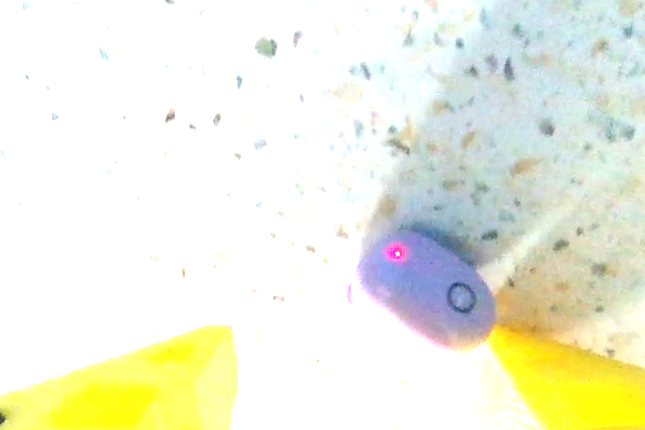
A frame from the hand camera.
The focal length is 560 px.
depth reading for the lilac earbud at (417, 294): 8 centimeters.
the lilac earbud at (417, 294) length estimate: 3 centimeters.
